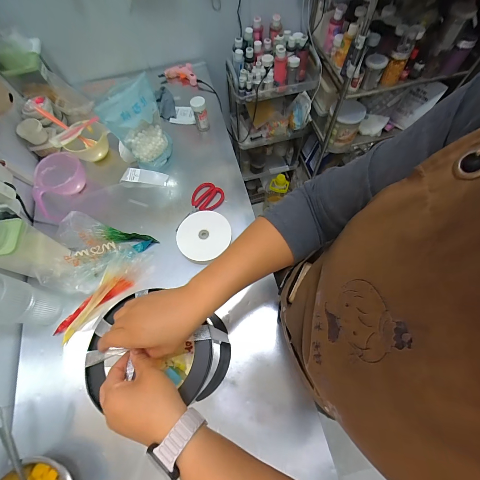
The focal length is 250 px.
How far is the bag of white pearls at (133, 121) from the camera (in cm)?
68.0
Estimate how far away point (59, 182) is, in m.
0.671
